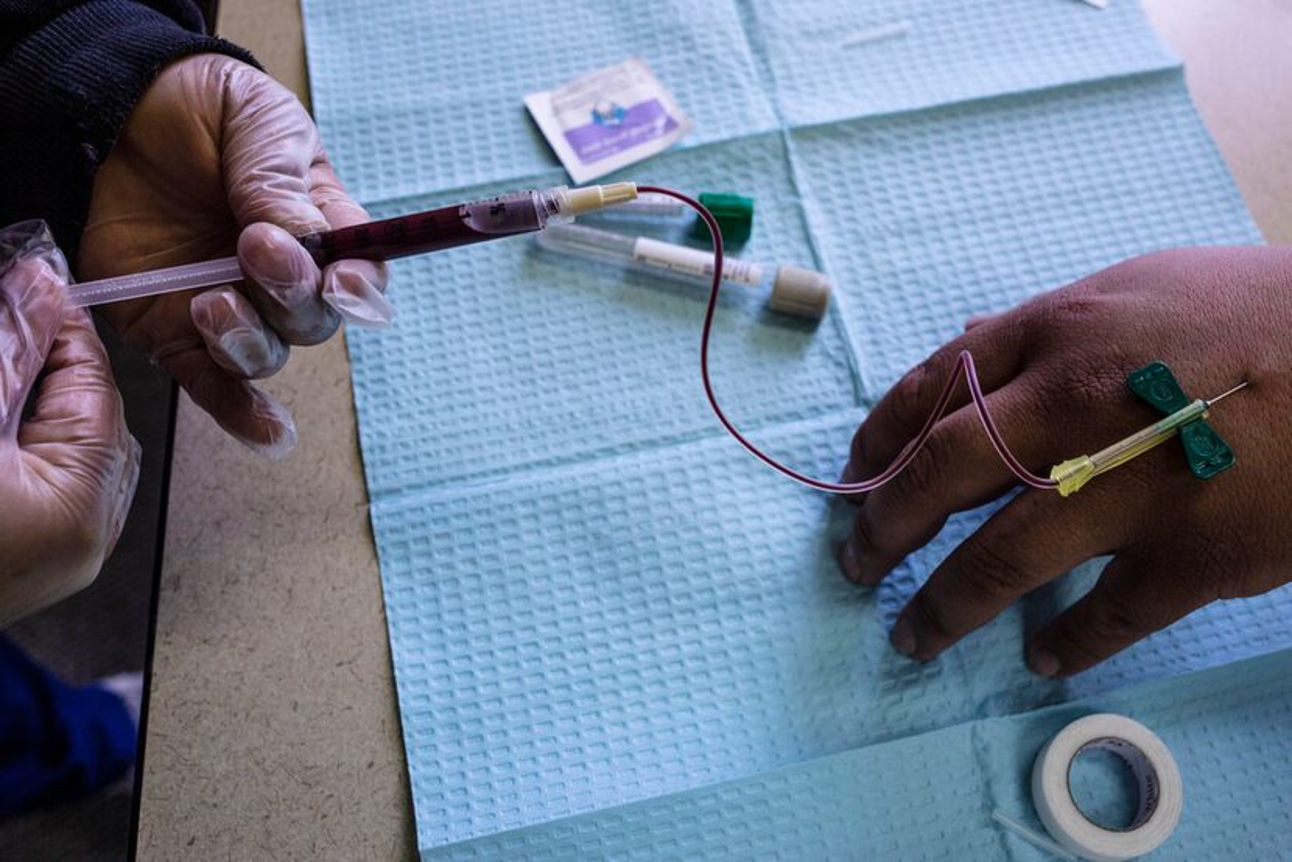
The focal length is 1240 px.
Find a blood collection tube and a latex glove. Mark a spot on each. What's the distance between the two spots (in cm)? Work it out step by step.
Blood collection tube: at (690, 265), depth ≈ 43.5 cm
Latex glove: at (215, 207), depth ≈ 38.7 cm
Difference across the image ≈ 15.0 cm
Depth difference = 43.5 - 38.7 = 4.8 cm
Total distance = √(difference across the image² + depth difference²) = √(15.0² + 4.8²) = 15.7 cm
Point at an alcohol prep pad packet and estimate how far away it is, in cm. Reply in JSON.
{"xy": [607, 119], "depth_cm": 46.5}
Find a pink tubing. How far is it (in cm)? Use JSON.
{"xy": [908, 450], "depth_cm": 36.6}
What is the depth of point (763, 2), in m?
0.492
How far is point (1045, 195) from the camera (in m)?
0.458
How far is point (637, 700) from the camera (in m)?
0.379
